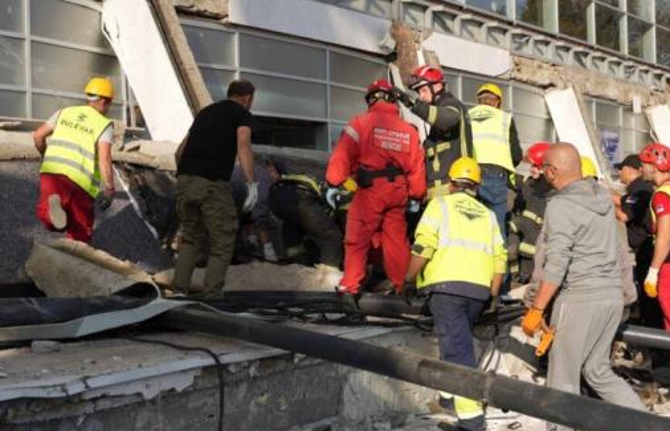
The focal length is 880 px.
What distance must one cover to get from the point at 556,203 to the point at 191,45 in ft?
24.8

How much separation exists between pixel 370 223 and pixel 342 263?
142cm

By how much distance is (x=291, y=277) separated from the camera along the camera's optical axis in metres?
7.40

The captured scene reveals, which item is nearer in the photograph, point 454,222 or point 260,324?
point 260,324

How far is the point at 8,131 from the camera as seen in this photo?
873 cm

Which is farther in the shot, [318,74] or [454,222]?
[318,74]

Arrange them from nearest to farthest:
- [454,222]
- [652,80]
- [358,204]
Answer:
[454,222], [358,204], [652,80]

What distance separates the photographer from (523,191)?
8.85 metres

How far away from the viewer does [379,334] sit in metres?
5.93

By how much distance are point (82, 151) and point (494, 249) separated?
321cm

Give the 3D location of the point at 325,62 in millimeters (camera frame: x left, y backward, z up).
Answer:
(151, -13482, 2329)

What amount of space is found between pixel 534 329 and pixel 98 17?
7.56 meters

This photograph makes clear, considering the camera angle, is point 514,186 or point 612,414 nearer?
point 612,414

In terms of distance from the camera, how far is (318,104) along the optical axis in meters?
13.4

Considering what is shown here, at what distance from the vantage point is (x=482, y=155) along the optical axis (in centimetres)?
759

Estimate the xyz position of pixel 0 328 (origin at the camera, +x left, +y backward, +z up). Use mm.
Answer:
(1704, -4615, -573)

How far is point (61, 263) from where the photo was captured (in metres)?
5.93

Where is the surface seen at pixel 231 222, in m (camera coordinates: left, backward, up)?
(0.76, -6.50, -0.05)

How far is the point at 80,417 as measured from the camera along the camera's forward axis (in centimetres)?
405

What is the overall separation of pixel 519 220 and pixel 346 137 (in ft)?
8.19

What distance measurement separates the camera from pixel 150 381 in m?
4.28

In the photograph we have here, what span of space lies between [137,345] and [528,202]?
16.2 feet

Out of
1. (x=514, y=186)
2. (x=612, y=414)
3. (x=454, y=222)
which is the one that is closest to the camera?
(x=612, y=414)
